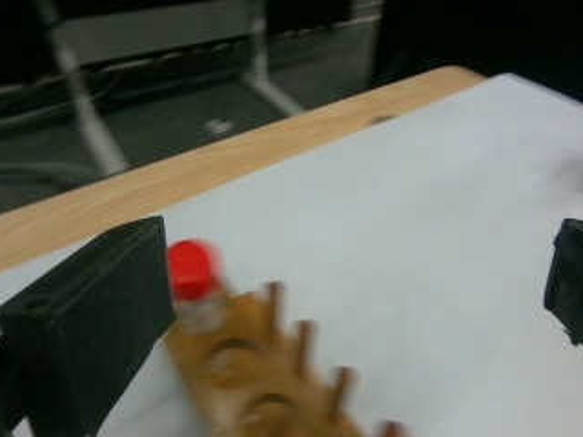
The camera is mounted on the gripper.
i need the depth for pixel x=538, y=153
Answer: Around 434mm
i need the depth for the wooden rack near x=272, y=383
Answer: Around 224mm
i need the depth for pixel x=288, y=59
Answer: Around 2100mm
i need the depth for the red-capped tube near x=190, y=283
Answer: Around 138mm
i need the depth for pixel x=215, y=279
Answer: Around 144mm
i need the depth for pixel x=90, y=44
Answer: Around 1439mm
